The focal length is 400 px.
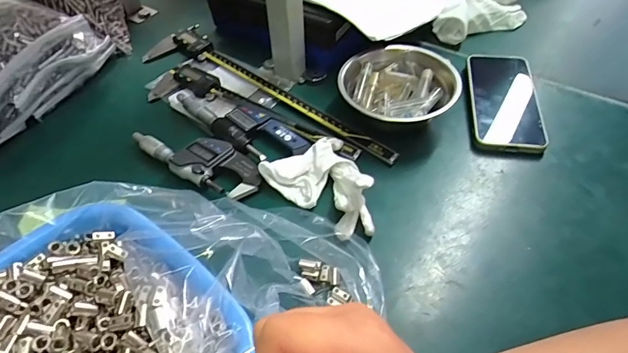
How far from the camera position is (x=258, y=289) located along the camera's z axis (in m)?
0.29

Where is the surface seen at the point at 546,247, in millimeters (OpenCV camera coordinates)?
(209, 64, 362)

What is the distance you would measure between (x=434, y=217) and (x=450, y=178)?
5.3 centimetres

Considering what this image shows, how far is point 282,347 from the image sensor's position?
0.15m

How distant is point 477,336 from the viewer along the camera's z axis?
0.31 metres

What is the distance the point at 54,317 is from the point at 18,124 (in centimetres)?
32.0

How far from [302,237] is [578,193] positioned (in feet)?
0.94

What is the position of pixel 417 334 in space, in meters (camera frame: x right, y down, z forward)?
(0.081, 0.125, 0.317)

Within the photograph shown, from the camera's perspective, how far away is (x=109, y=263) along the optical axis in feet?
0.95

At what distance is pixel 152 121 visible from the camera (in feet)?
1.64

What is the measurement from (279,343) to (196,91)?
41.4 centimetres

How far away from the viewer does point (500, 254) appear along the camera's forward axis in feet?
1.17

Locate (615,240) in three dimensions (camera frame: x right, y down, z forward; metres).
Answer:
(0.266, 0.057, 0.355)

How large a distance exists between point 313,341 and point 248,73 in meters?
0.43

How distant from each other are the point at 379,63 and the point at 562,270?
0.913 ft

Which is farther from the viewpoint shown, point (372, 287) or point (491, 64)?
point (491, 64)

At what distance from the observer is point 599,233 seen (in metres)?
0.36

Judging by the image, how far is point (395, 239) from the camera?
365 millimetres

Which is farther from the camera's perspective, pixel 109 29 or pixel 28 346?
pixel 109 29

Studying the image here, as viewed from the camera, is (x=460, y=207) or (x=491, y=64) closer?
(x=460, y=207)

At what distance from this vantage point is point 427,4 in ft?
1.84

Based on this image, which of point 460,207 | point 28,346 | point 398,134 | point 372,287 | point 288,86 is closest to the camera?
point 28,346

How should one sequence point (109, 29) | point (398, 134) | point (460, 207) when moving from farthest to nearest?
point (109, 29)
point (398, 134)
point (460, 207)
